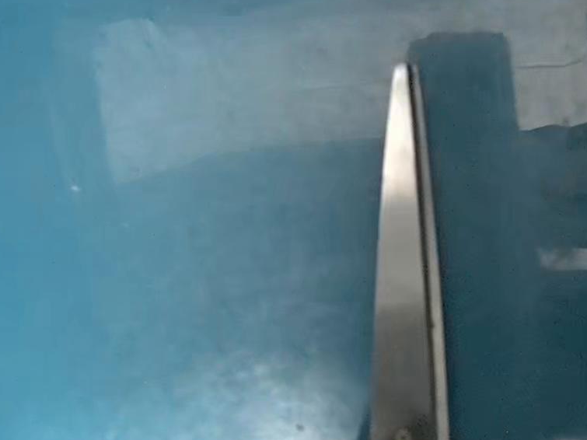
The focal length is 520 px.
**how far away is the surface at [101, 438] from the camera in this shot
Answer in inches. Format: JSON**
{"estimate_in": 4.2}

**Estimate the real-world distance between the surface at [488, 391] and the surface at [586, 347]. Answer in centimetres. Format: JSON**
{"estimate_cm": 1.7}

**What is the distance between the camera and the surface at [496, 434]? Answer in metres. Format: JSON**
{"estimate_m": 0.083}

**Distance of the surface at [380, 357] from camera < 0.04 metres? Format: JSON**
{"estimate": false}

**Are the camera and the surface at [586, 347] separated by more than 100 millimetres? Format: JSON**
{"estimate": false}

